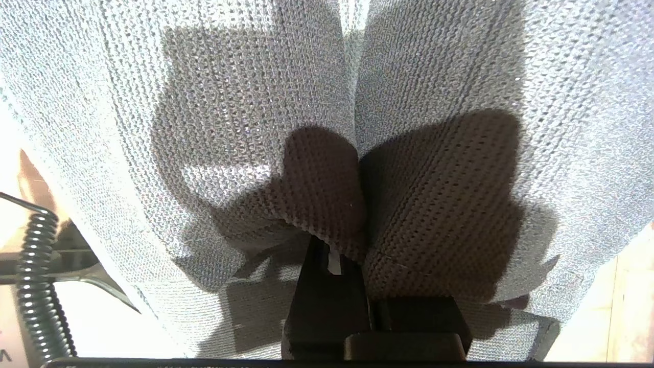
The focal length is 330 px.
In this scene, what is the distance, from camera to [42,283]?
0.907 feet

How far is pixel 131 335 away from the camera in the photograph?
296mm

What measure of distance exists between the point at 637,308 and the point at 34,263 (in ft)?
2.710

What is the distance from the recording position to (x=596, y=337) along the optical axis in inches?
22.02

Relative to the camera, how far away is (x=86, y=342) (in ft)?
0.967

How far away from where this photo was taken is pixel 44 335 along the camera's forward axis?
10.80 inches

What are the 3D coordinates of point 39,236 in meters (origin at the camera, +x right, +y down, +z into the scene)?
(-0.250, 0.045, 0.283)

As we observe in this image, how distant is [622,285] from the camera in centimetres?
54.2

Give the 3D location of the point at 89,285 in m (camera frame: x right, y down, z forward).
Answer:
(-0.208, 0.089, 0.285)

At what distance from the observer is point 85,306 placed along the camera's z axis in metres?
0.288

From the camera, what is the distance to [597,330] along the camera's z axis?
55.7cm

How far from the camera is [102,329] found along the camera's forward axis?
0.293 m

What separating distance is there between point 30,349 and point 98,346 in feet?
0.181

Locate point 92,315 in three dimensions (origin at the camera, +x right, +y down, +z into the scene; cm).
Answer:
(-20.9, 11.6, 29.0)
